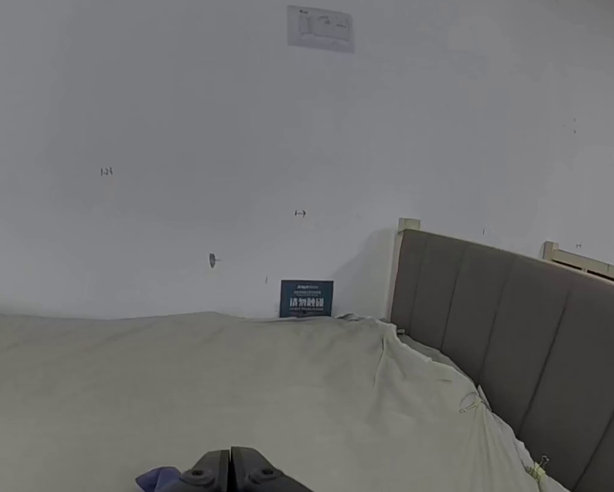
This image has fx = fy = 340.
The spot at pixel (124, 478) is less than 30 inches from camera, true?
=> yes
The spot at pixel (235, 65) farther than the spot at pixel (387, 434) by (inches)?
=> 19.4 inches
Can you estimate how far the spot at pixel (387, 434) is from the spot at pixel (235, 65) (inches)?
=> 41.4 inches
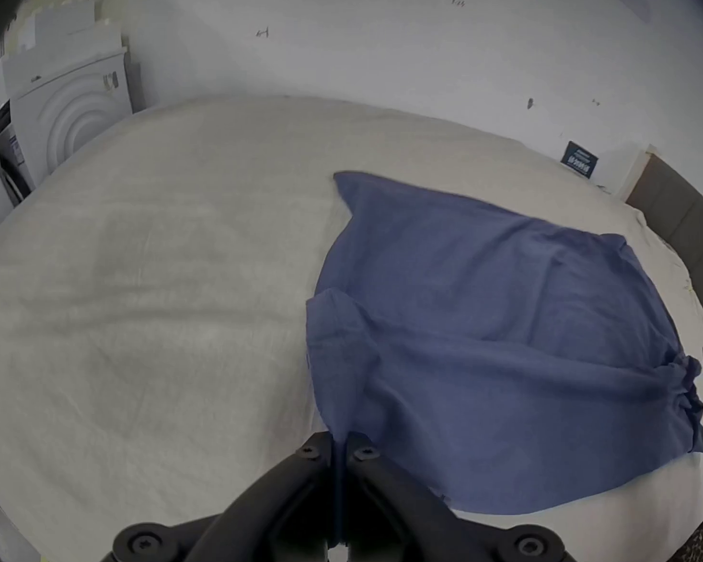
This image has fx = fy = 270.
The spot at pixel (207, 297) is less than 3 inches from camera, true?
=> no
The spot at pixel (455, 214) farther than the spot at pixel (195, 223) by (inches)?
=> 2.4 inches
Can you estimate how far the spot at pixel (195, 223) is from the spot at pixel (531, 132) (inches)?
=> 44.8 inches
